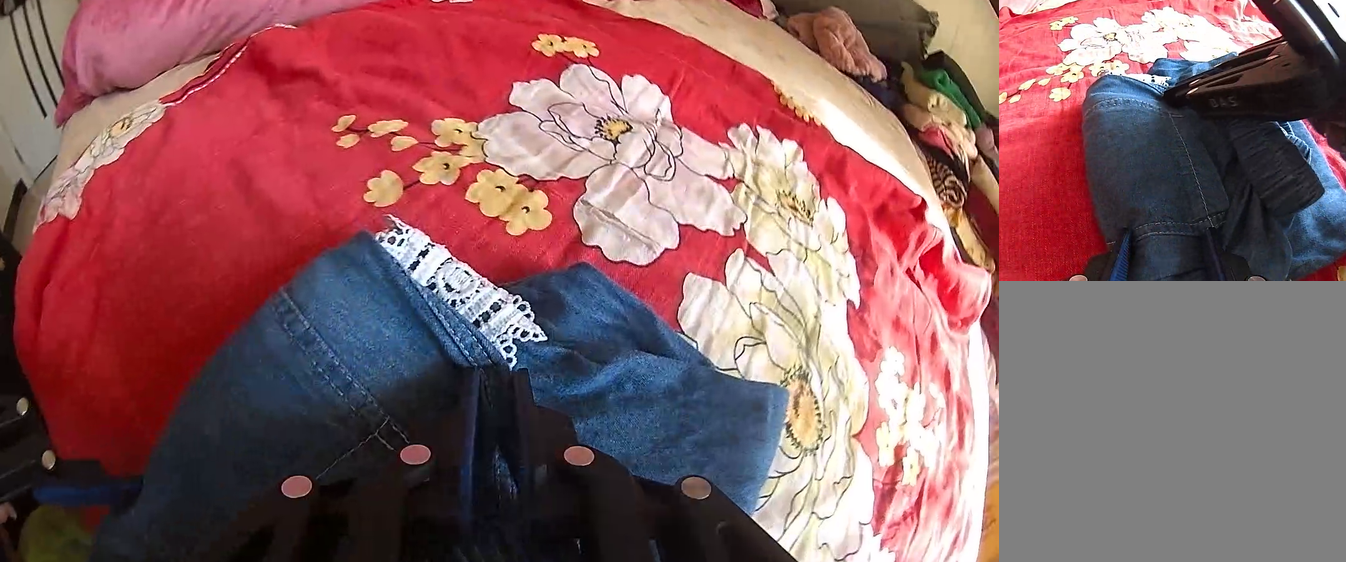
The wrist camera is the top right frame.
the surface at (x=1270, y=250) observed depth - 10.3 centimeters
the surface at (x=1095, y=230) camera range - 13.2 centimeters
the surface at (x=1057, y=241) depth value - 12.3 centimeters
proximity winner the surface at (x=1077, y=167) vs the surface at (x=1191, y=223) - the surface at (x=1191, y=223)
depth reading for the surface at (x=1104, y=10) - 37.3 centimeters
